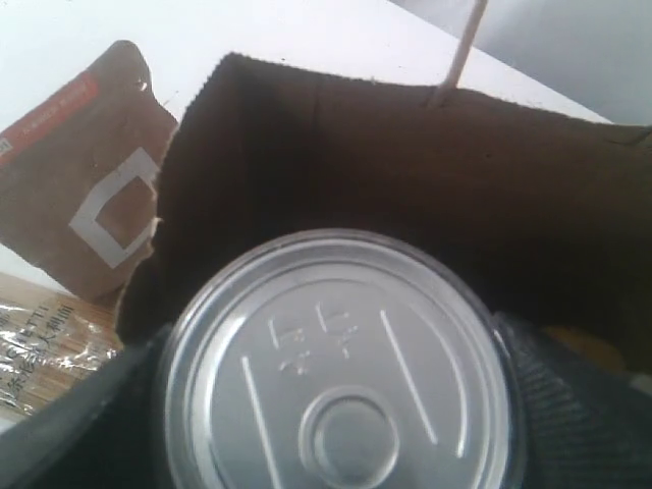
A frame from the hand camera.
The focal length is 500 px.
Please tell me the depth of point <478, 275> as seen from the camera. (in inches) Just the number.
11.6
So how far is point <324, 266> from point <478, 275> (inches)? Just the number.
8.5
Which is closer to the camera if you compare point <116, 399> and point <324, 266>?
point <116, 399>
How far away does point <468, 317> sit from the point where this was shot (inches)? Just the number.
3.6
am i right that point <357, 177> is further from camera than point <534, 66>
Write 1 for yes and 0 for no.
0
